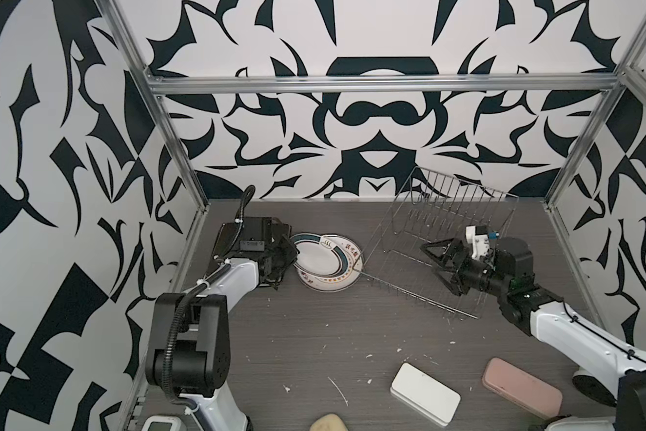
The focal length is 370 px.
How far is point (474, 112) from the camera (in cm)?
105.2
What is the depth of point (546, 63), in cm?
94.8
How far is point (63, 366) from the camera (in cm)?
69.6
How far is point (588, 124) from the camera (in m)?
1.053
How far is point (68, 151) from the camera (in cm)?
72.5
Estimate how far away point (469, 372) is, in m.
0.867
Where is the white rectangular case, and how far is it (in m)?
(412, 387), 0.809 m
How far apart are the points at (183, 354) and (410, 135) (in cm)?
86.4
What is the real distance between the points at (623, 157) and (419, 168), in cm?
55.1
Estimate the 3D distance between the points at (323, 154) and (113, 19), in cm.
59.3
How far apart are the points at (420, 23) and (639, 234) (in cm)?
73.1
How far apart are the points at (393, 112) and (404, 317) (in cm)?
56.4
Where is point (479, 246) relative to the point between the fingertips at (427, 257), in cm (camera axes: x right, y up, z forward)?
10.4, 2.6, -4.0
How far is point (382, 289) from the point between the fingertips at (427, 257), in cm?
20.1
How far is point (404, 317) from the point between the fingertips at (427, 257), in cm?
21.8
